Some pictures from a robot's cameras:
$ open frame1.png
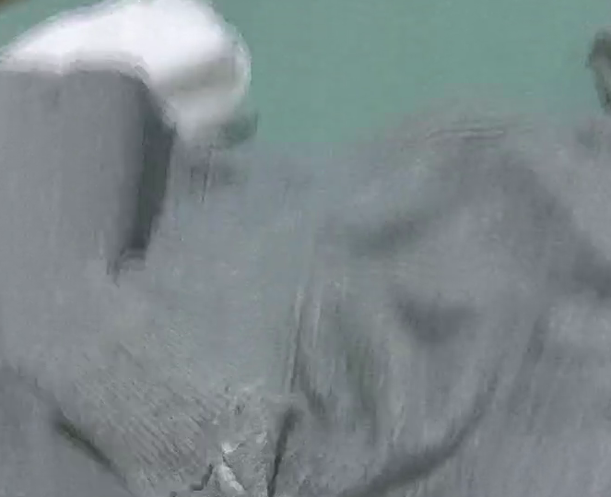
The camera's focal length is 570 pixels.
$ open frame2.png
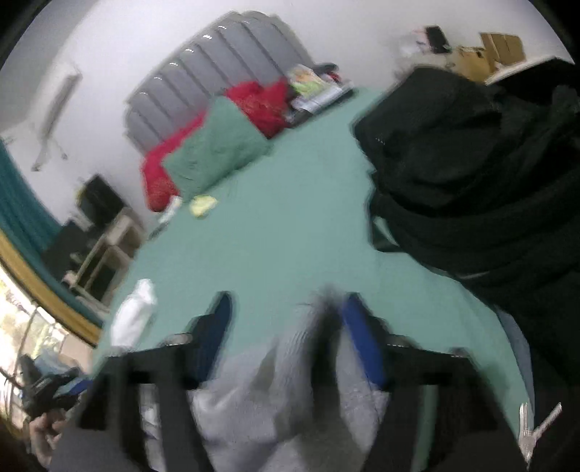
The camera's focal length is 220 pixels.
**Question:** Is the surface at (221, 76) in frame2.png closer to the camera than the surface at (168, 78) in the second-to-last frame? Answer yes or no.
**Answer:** No.

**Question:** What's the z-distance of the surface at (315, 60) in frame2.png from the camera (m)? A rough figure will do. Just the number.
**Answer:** 1.25

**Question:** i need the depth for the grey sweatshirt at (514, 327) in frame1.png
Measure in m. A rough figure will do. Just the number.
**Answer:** 0.18

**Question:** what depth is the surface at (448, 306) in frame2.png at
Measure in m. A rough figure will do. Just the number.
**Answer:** 0.18

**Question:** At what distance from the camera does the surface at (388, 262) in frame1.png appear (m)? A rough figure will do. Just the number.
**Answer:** 0.21

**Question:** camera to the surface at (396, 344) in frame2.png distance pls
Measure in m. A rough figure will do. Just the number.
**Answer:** 0.07

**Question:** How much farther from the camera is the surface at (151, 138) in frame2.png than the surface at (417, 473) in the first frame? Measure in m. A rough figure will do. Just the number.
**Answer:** 1.23

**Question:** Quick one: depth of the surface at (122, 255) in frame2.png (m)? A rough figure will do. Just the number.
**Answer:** 1.51

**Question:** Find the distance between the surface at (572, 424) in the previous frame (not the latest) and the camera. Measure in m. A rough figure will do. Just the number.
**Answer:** 0.16

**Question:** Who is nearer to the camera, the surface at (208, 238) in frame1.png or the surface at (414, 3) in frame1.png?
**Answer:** surface at (208, 238) in frame1.png

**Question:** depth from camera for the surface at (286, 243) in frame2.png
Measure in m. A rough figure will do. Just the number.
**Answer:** 0.39

